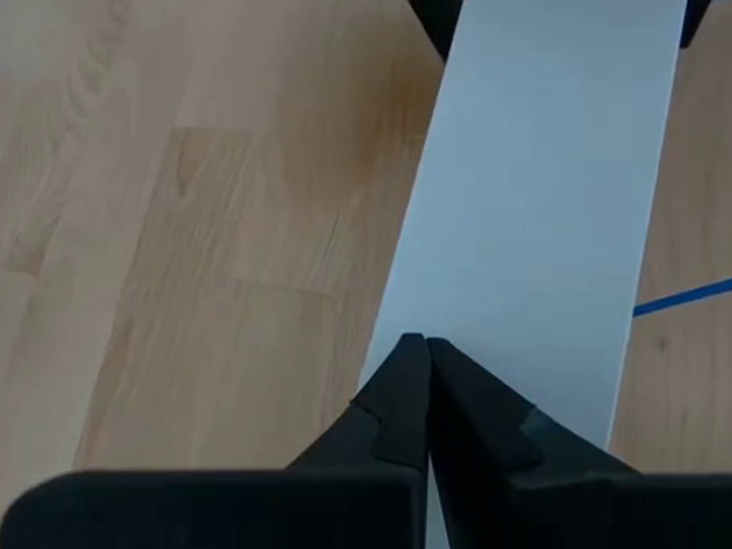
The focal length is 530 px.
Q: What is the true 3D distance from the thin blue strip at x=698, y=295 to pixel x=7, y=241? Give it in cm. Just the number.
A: 26.5
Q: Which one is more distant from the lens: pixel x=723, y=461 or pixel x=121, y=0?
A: pixel x=121, y=0
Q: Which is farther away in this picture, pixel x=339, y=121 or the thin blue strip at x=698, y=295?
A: pixel x=339, y=121
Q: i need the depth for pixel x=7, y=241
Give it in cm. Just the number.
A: 23.0
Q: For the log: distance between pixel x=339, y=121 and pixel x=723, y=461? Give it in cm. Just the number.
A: 16.7
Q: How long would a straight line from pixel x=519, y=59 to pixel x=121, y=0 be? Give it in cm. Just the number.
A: 21.0
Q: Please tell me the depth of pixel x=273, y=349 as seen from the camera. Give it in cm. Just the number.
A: 18.9
